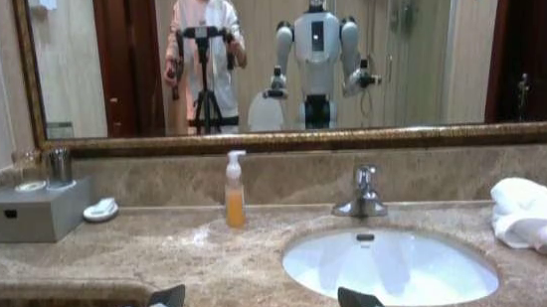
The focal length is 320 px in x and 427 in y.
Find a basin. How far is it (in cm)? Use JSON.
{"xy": [391, 265], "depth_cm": 76.6}
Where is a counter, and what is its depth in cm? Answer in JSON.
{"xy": [173, 265], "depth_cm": 74.8}
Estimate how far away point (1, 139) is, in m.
1.12
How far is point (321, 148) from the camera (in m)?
0.98
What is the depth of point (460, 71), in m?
2.14
